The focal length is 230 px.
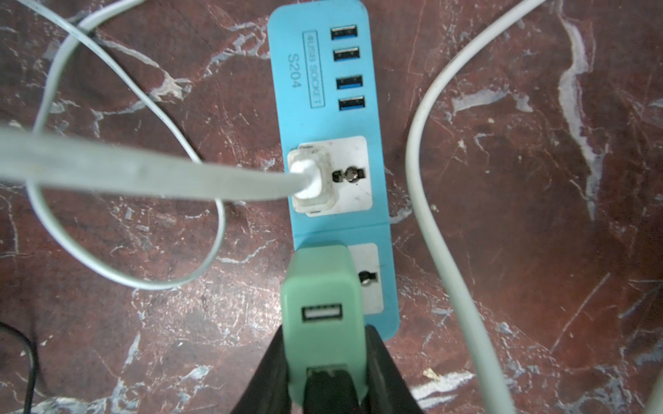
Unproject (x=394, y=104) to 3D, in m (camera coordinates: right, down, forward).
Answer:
(0.042, -0.057, 0.143)

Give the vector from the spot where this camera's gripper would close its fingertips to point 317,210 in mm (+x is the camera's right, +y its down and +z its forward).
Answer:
(-5, -47, 16)

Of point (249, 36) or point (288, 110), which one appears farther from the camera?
point (249, 36)

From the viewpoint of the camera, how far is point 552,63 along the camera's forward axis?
0.14 metres

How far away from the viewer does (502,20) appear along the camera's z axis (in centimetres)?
13.7

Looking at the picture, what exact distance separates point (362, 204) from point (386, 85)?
0.07m

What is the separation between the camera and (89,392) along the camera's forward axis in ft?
0.50

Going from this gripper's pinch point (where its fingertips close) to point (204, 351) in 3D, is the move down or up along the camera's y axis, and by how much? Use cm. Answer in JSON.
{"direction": "down", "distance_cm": 3.9}

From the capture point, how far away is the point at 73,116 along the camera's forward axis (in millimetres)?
143

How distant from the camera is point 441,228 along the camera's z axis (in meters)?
0.15

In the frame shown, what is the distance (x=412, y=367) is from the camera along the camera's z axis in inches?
5.96

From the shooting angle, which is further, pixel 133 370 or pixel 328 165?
pixel 133 370

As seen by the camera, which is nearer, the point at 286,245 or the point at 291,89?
the point at 291,89

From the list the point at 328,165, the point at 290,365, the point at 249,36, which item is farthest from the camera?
the point at 249,36

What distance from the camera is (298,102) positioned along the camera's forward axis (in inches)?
4.41

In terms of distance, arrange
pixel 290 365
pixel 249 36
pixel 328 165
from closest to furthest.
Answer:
pixel 290 365, pixel 328 165, pixel 249 36

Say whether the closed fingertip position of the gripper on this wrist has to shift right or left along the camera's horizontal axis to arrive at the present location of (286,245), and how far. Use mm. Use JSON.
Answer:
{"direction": "left", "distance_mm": 25}

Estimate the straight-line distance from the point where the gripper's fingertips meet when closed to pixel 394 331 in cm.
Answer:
4.3

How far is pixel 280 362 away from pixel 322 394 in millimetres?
15

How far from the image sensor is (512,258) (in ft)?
0.48

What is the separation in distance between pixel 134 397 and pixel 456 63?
284mm

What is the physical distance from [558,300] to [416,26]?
18.4cm

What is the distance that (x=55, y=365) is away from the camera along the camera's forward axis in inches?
5.97

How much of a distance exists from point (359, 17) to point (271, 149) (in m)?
0.08

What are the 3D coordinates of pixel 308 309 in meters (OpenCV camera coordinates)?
(-0.005, 0.030, 0.071)

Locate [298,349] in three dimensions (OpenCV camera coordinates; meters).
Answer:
(-0.008, 0.041, 0.071)

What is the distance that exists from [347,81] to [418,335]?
148 millimetres
